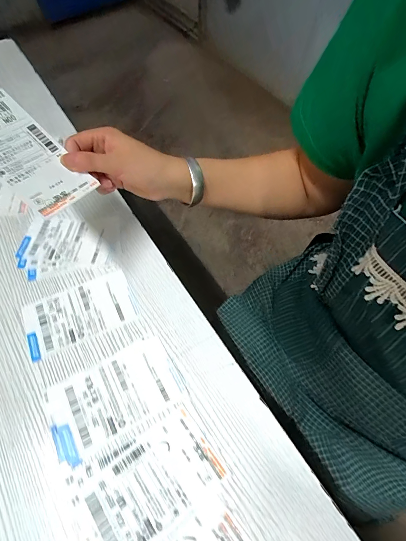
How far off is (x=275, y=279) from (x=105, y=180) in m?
0.283

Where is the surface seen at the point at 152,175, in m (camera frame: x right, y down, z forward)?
(-0.056, -0.101, 0.323)

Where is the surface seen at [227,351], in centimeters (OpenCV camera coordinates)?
(2.7, 9.4, 33.5)

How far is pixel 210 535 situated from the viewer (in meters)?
0.246

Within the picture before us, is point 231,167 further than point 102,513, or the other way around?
point 231,167

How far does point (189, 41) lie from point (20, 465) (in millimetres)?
2391

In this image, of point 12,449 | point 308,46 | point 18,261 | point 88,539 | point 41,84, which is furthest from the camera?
point 308,46

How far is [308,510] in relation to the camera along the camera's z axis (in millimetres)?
260

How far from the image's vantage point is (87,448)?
0.277 meters

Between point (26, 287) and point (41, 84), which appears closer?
point (26, 287)

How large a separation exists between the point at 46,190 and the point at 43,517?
296 millimetres

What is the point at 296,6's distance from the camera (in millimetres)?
1352

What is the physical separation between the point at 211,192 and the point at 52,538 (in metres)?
0.373

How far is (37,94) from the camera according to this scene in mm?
642

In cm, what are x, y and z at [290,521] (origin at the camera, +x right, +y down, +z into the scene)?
(7.7, 22.3, 25.6)

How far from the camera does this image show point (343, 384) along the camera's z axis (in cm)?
35.1

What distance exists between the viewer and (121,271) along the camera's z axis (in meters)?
0.383

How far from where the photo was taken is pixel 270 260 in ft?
4.111

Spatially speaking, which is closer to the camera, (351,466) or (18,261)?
(351,466)

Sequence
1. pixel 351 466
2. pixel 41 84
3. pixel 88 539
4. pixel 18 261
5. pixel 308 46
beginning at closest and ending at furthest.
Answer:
pixel 88 539, pixel 351 466, pixel 18 261, pixel 41 84, pixel 308 46

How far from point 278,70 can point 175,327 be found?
161.3cm

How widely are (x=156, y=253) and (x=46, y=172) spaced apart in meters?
0.164

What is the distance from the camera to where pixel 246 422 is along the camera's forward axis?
29.6 cm
